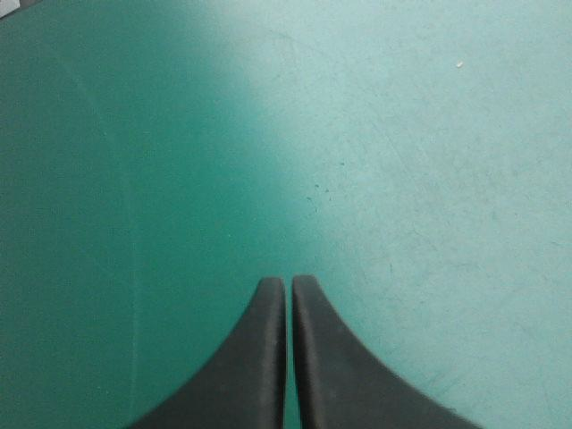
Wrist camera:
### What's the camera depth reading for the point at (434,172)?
roughly 0.354 m

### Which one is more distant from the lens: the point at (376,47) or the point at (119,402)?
the point at (376,47)

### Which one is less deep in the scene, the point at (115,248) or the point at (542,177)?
the point at (542,177)

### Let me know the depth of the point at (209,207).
roughly 0.391 m

